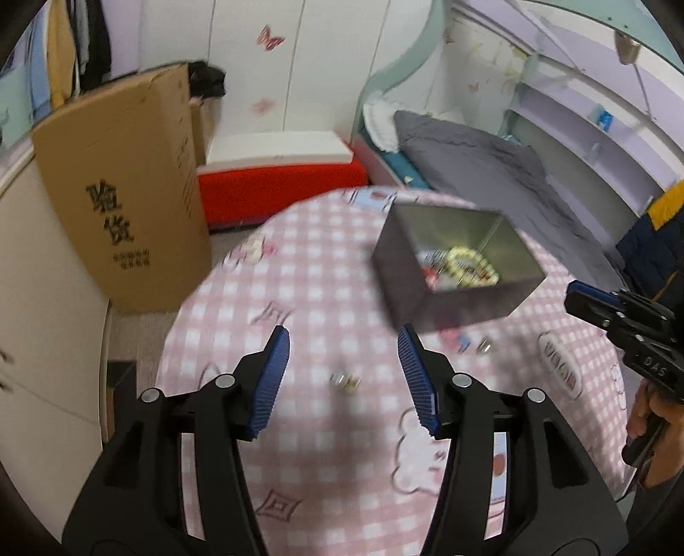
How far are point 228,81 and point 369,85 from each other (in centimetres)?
68.8

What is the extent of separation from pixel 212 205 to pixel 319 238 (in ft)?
3.018

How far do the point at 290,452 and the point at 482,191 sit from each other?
100.4cm

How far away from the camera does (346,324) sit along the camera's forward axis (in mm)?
206

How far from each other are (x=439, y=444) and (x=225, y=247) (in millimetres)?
1153

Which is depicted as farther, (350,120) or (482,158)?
(350,120)

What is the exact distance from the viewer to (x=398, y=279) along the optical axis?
20.3 centimetres

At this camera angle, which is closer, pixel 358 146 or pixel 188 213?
pixel 188 213

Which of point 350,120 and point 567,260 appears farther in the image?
point 350,120

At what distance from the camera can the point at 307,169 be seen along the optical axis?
1.043m

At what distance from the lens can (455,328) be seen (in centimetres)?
21.9

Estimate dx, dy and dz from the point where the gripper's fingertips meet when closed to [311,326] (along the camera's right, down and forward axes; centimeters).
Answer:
(-2.5, 1.4, 6.9)

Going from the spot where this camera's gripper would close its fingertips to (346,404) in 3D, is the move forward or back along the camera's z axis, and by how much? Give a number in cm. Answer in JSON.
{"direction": "forward", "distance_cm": 3.3}

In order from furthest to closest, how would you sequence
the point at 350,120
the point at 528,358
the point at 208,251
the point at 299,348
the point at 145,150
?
the point at 350,120 → the point at 208,251 → the point at 145,150 → the point at 528,358 → the point at 299,348

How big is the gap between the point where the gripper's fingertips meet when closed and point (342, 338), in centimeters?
7.1

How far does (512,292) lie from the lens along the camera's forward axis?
0.629 feet

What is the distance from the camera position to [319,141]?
1.154 metres

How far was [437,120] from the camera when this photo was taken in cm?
111.0

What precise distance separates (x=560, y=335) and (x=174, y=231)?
34.60 inches

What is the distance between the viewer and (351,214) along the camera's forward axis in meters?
0.300

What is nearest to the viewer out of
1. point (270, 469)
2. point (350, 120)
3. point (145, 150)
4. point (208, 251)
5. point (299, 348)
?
point (270, 469)

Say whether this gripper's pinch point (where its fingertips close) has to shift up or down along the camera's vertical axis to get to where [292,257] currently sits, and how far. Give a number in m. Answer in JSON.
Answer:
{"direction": "up", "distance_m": 0.040}

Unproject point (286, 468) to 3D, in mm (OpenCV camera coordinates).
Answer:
(-36, 128, 126)

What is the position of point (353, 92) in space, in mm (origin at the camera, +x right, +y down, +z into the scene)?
(52, -868, 1146)

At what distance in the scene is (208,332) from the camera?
0.178 m

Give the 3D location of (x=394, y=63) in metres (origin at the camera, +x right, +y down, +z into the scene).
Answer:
(0.258, -1.012, 1.045)

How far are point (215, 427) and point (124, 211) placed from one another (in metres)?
0.759
